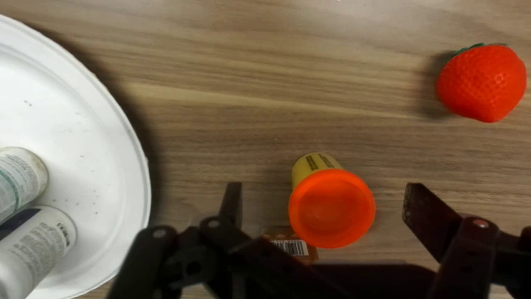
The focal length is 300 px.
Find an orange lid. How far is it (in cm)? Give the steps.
Position in the image: (332, 208)
Edge pixels: (290, 222), (372, 195)
Span in the image = √((372 − 290)² + (222 − 195)²) = 86 px
Real span ≈ 5.0 cm
Depth = focal length × real span ÷ span in the image = 300 × 5.0 ÷ 86 = 17.4 cm
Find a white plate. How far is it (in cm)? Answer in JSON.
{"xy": [63, 119], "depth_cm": 20.9}
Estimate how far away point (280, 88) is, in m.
0.209
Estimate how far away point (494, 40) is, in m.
0.202
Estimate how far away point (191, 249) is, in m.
0.110
